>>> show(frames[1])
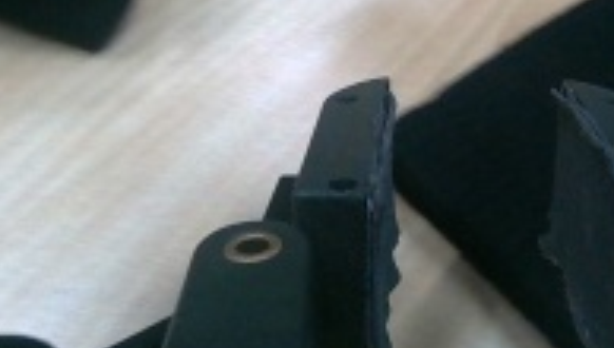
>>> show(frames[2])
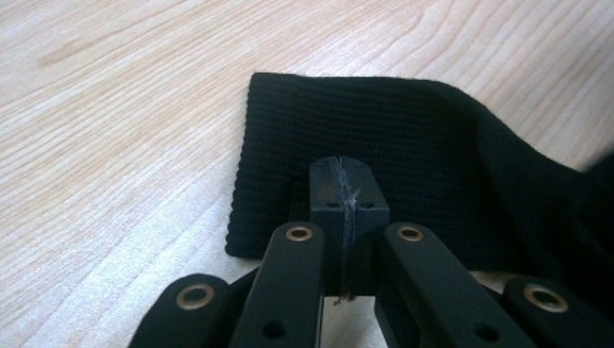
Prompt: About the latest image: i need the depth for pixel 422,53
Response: Looks like 14.3 cm.

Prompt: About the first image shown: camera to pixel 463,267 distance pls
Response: Its depth is about 13.5 cm.

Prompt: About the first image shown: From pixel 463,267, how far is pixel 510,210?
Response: It's about 1.5 cm.

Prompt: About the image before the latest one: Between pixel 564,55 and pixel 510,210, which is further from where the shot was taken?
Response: It's pixel 564,55.

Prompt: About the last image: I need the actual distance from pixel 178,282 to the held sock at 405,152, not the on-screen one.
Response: That's roughly 7.7 cm.

